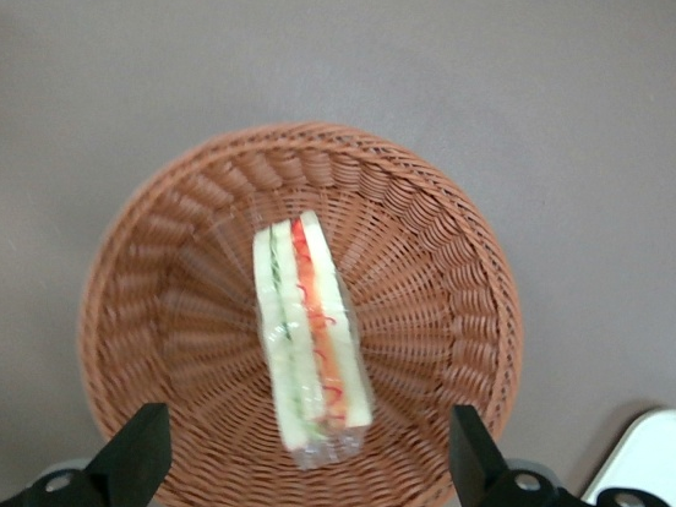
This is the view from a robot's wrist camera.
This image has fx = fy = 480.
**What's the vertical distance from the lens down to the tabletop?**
~36.1 cm

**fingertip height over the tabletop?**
~20.3 cm

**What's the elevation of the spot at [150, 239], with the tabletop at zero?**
~3.7 cm

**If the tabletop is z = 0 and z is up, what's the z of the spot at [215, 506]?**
~4.3 cm

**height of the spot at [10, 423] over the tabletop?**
~0.0 cm

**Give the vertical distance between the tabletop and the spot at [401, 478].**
~3.7 cm

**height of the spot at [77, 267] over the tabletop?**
~0.0 cm

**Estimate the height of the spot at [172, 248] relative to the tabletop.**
~1.9 cm

